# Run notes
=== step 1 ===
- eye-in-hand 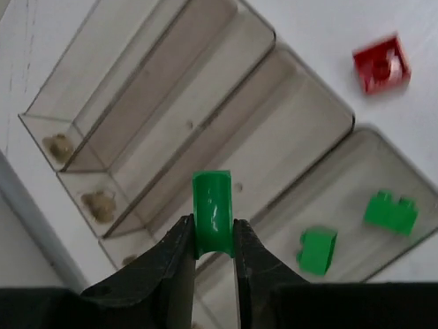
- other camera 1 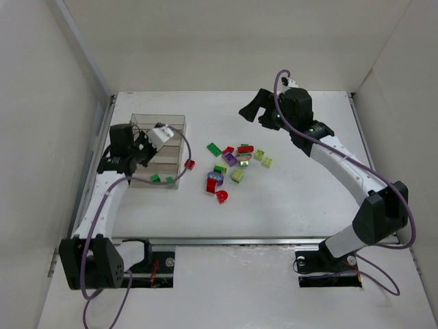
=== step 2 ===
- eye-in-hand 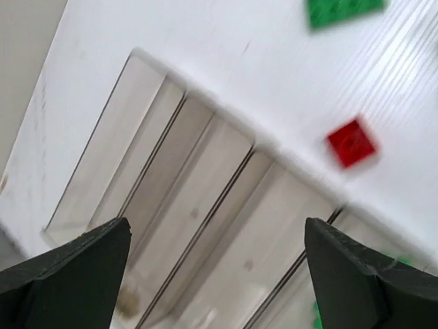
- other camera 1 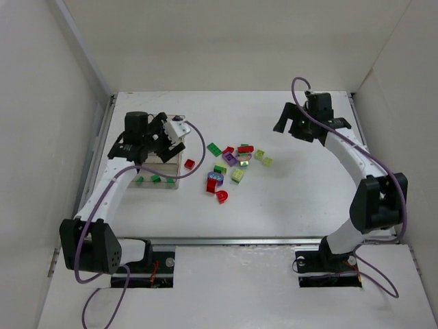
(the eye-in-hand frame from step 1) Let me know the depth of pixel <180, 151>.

344 millimeters

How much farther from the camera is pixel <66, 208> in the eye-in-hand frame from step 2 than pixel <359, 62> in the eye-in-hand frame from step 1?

208 millimeters

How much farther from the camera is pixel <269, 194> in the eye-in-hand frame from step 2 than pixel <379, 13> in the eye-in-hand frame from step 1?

60 millimeters

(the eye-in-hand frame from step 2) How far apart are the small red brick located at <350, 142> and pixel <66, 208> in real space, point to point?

368 millimeters

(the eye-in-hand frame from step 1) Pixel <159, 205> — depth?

355 millimeters

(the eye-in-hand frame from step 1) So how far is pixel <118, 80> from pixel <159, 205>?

142 millimeters

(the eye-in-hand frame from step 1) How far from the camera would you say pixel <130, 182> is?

372 millimeters

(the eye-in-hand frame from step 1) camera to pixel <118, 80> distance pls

380 millimeters

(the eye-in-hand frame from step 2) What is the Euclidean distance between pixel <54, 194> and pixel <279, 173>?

321 millimeters

